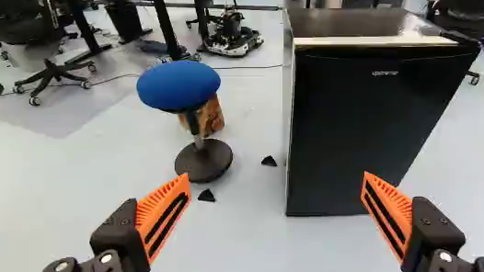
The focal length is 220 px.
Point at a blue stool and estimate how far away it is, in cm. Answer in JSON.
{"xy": [178, 87], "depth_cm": 84.4}
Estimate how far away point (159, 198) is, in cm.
14.2
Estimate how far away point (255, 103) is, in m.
1.75
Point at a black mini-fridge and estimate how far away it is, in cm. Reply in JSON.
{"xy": [372, 75], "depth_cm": 57.0}
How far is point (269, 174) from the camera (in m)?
1.22
